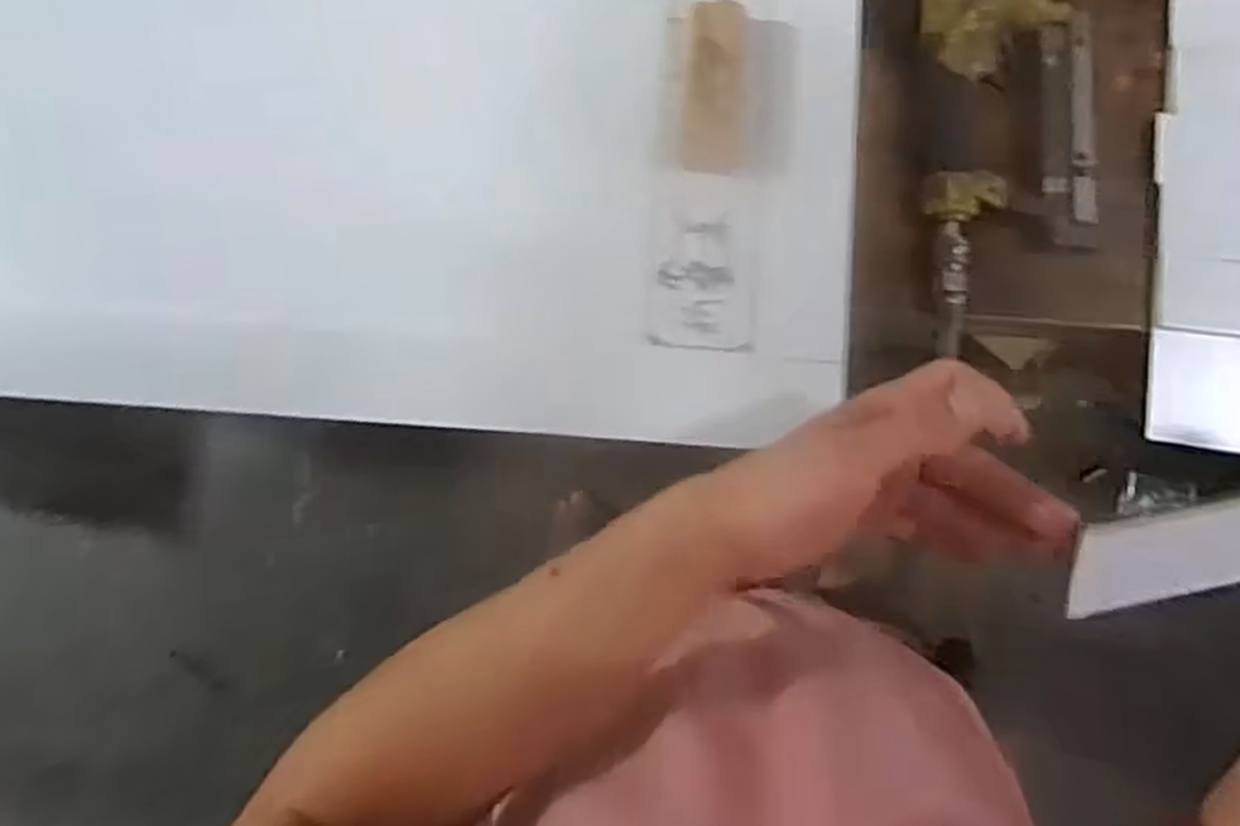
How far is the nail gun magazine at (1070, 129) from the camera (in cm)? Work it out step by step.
Edges: (1071, 10), (1078, 249)
Physical span ≈ 16.3 cm
Span in pixels = sqrt((1078 - 1071)^2 + (249 - 10)^2) = 239 px
Focal length ≈ 920 px
Distance from the camera = focal length * physical span / span in pixels = 920 * 16.3 / 239 = 62.7 cm
